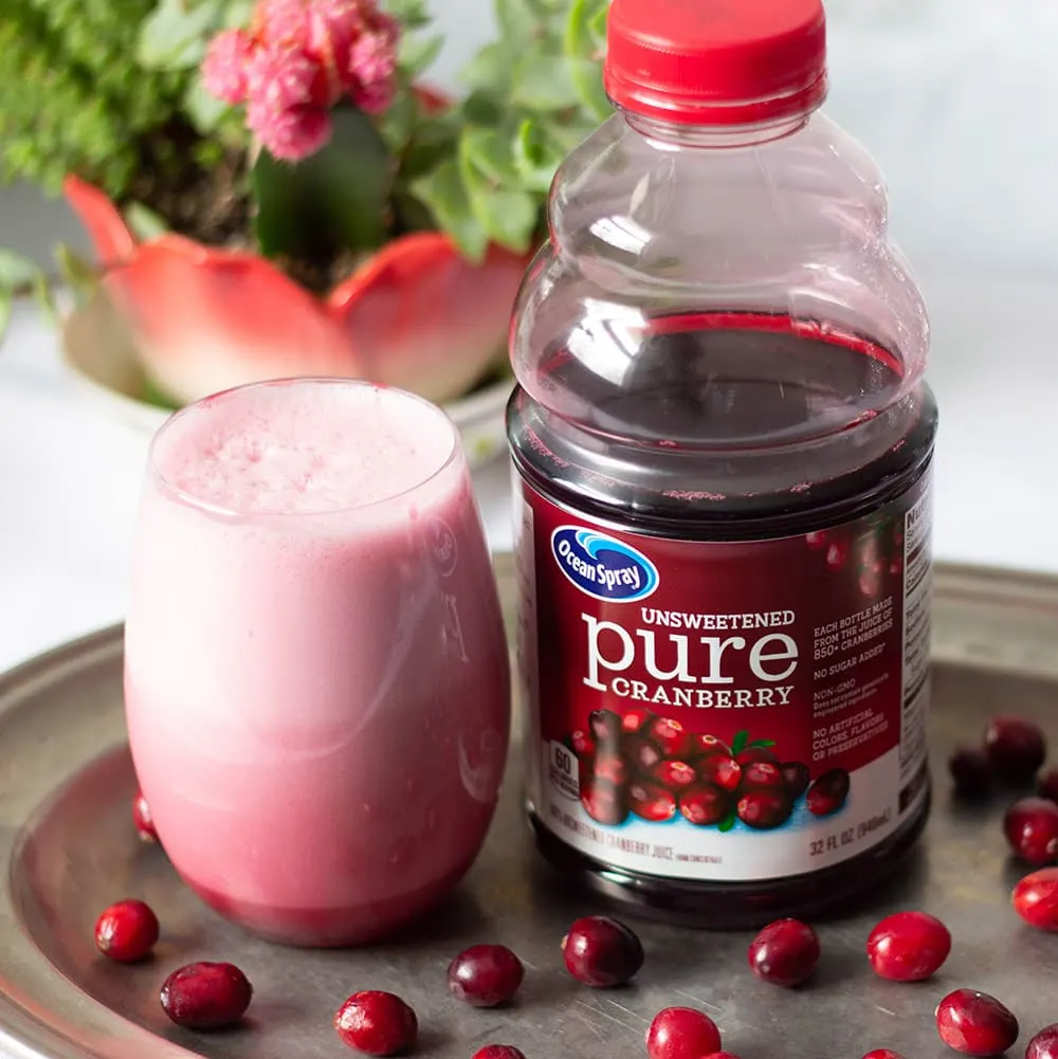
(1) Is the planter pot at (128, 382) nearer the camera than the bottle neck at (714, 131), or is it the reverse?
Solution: The bottle neck
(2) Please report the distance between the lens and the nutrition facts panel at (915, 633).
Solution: 62.7 centimeters
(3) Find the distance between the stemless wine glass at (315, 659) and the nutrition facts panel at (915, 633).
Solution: 13.5 centimeters
